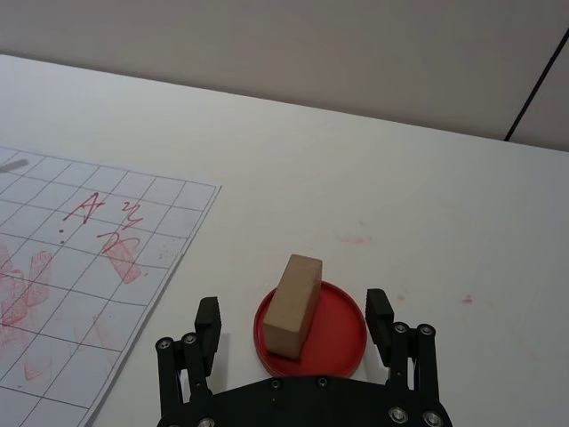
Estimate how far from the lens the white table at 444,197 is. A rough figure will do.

About 30 cm.

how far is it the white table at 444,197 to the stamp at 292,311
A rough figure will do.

About 20 cm.

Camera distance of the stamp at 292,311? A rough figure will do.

About 17 cm.

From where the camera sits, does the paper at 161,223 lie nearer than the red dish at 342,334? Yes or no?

No.

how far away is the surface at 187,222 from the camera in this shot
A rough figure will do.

About 26 cm.

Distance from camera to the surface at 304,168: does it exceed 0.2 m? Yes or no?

Yes.

